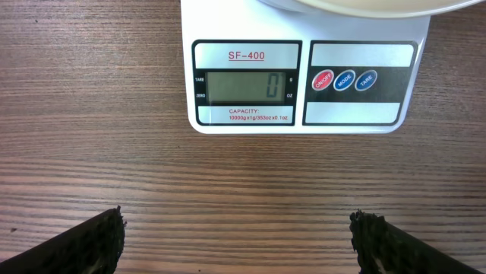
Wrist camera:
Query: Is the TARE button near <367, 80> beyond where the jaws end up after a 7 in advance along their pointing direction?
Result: No.
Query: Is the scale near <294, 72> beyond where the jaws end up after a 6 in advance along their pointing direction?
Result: No.
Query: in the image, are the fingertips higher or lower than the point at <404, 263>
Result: In the image, the fingertips appear higher than the point at <404, 263>.
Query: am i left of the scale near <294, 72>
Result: Yes.
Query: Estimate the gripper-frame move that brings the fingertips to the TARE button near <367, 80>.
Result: Move the gripper 82 mm right, 35 mm up and 91 mm forward.
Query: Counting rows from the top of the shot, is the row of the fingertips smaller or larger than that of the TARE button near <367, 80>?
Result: The row number is larger for the fingertips.
